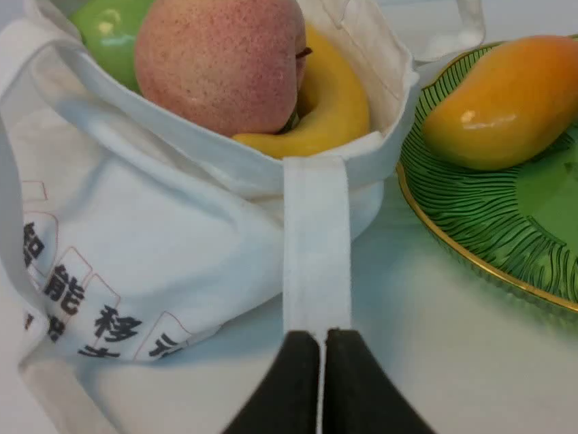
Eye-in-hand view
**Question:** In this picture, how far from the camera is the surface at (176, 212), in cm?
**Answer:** 25.2

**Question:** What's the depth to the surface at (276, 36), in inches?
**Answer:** 10.6

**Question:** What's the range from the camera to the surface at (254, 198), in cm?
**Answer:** 25.6

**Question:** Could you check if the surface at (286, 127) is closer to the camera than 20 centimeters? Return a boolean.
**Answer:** False

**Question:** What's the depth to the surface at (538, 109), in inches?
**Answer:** 13.0

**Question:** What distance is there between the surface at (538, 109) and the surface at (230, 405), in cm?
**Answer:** 22.2

